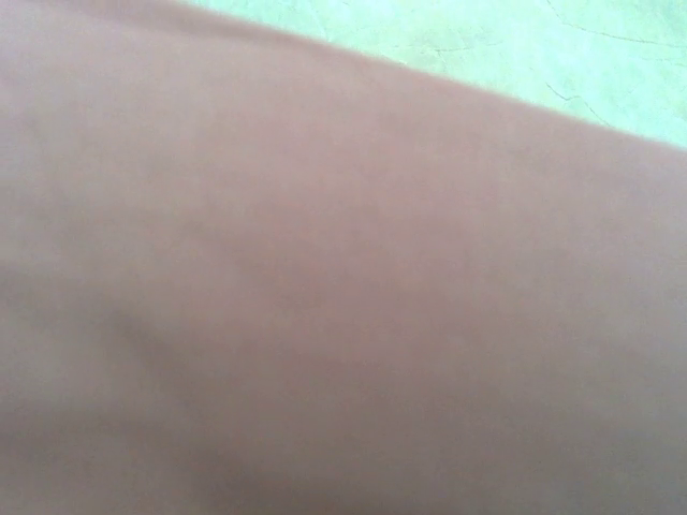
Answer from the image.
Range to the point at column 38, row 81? That's 13.3 centimetres.
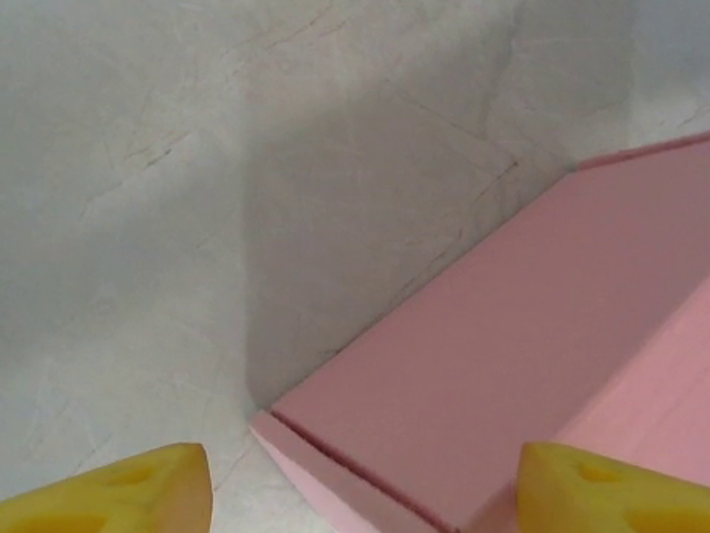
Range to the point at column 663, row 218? That's 15.2 centimetres.
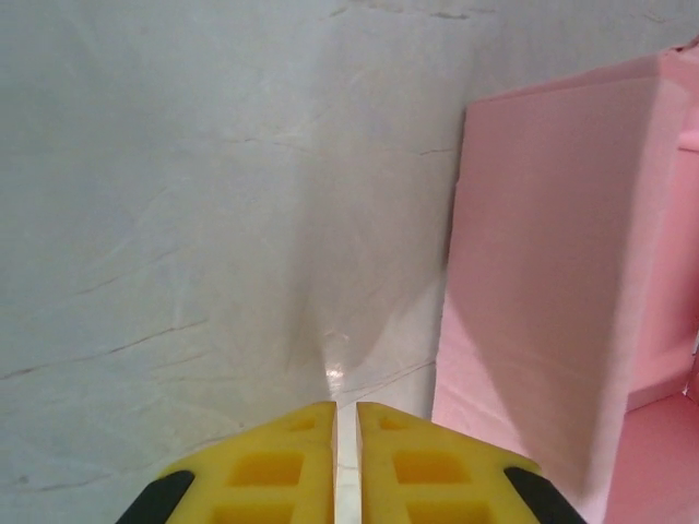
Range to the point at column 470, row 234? That's 9.5 centimetres.
